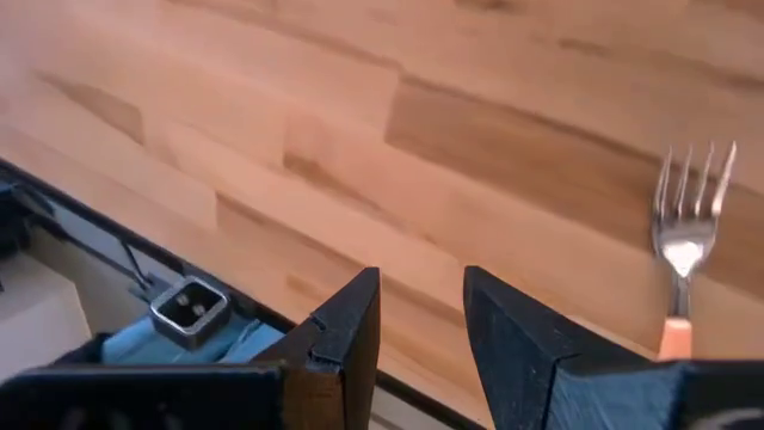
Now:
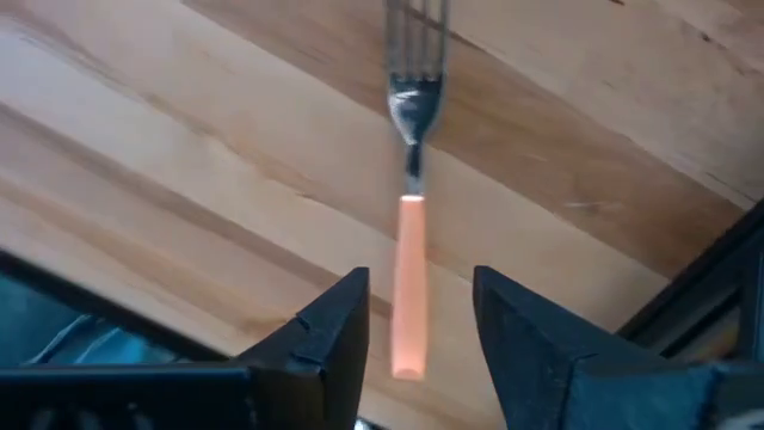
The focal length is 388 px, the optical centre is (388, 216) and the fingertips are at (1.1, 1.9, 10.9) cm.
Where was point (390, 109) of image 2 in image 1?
[655, 246]
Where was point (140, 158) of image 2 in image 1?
[417, 279]
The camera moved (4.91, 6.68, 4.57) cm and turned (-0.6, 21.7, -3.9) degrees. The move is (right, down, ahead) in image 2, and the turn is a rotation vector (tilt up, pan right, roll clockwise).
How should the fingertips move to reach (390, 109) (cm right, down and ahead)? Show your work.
Same point in image 1: (655, 246)
Lens distortion: small
Corrected for the turn = (655, 246) rotated by (0.6, -21.7, 3.9) degrees = (474, 248)
Parallax in y = 248 − 109 = 139 px
Pixels from centre = 248 − 216 = 32 px
Depth = (focal length × move down − pixels from centre × move ahead) / parallax = (388 × 6.68 − 32 × 4.57) / 139 = (2591.84 − 146.24) / 139 = 2445.6 / 139 = 17.6 cm
Right of the camera = (x − centre x) × depth / focal length = (390 − 388) × 17.6 / 388 = 0.1 cm
Down from the camera = (y − centre y) × depth / focal length = (109 − 216) × 17.6 / 388 = -4.9 cm
From the fingertips = (right, down, depth) − fingertips = (0.1, -4.9, 17.6) − (1.1, 1.9, 10.9) = (-1.0, -6.8, 6.7) cm
Is that point where the fingertips would close? no
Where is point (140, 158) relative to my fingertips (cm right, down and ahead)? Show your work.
Same point in image 1: (417, 279)
Lens distortion: small
Corrected for the turn = (417, 279) rotated by (0.6, -21.7, 3.9) degrees = (262, 274)
Parallax in x = 262 − 140 = 122 px
Pixels from centre = 262 − 388 = -126 px
Depth = (focal length × move right − pixels from centre × move ahead) / parallax = (388 × 4.91 − (-126) × 4.57) / 122 = (1905.08 − (-575.82)) / 122 = 2480.9 / 122 = 20.3 cm
Right of the camera ≈ -13.1 cm
Down from the camera ≈ -3.1 cm
From the fingertips = (right, down, depth) − fingertips = (-13.1, -3.1, 20.3) − (1.1, 1.9, 10.9) = (-14.2, -5.0, 9.4) cm
Is that point where the fingertips would close? no
